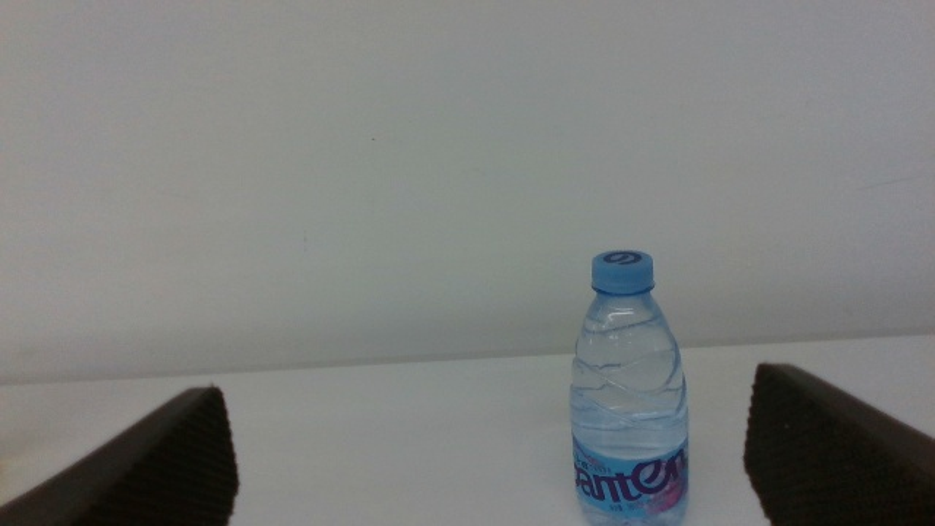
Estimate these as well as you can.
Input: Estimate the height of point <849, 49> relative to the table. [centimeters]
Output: 23.8cm
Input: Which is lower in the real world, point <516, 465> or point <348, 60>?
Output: Point <516, 465>
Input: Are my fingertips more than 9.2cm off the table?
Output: Yep
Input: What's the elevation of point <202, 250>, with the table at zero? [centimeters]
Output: 10.5cm
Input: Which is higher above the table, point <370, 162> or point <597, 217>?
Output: Point <370, 162>
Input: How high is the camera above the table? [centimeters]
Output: 29.0cm
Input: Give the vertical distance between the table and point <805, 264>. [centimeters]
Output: 4.9cm
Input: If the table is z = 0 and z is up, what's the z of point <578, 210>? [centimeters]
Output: 11.7cm
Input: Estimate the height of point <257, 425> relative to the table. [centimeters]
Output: 0.0cm
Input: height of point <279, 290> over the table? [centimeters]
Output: 5.8cm
